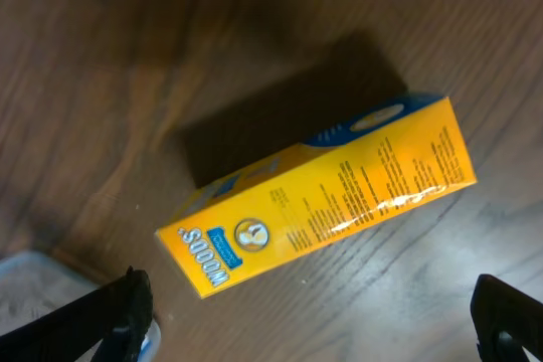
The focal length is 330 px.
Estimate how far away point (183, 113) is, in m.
0.191
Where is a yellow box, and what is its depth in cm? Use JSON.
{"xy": [381, 164], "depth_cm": 13.6}
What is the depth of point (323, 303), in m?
0.225
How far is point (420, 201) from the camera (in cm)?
14.0
